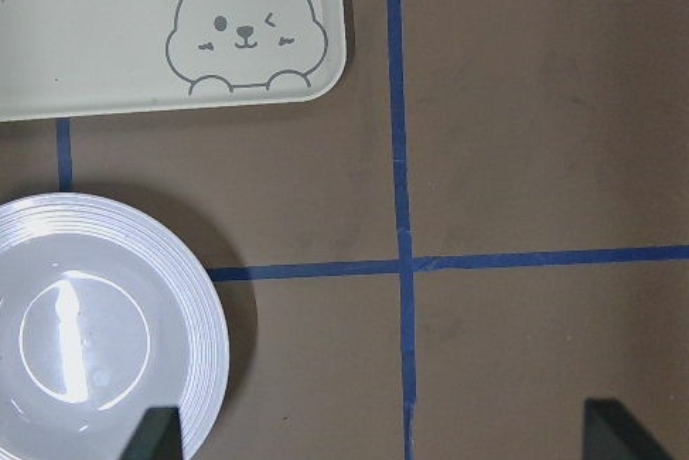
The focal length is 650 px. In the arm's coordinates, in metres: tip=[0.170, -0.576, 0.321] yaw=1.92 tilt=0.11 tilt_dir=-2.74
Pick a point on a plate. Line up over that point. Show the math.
Plate: at (64, 317)
Where the gripper would land: (351, 268)
Error right in the image ≈ -0.210 m
Error up in the image ≈ -0.032 m
Image right, in the arm's axes = (cos(yaw), sin(yaw)) = (cos(1.92), sin(1.92)) = (-0.342, 0.940)
Image up, in the arm's axes = (-sin(yaw), cos(yaw)) = (-0.940, -0.342)
Move = error right × image right + error up × image up = -0.210 × (-0.342, 0.940) + (-0.032) × (-0.940, -0.342) = (0.102, -0.186) m
Goal = tip + move = (0.170, -0.576) + (0.102, -0.186) = (0.272, -0.762) m
Length of the move = √(0.102² + (-0.186)²) = 0.212 m
Lined up before moving (within 0.02 m)? 0.212 ≥ 0.02, so no
